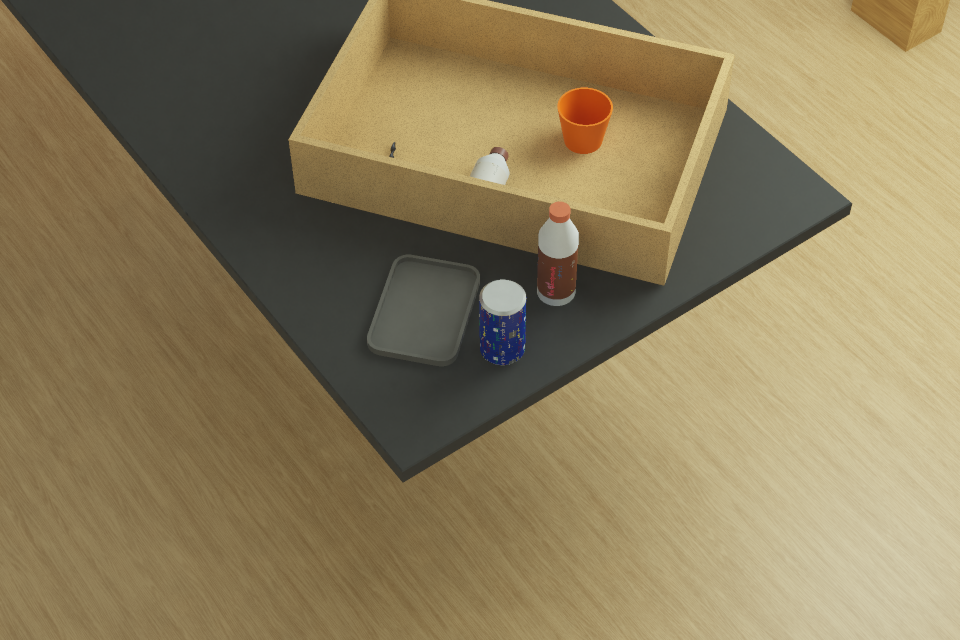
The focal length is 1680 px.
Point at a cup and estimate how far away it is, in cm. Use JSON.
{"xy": [584, 118], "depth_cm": 271.5}
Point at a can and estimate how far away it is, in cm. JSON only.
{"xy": [502, 322], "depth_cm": 234.7}
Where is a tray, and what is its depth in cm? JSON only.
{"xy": [424, 310], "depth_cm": 249.1}
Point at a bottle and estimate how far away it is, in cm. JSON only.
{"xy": [557, 257], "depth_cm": 241.3}
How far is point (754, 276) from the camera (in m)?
3.328
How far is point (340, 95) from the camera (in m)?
2.693
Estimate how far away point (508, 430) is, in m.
3.098
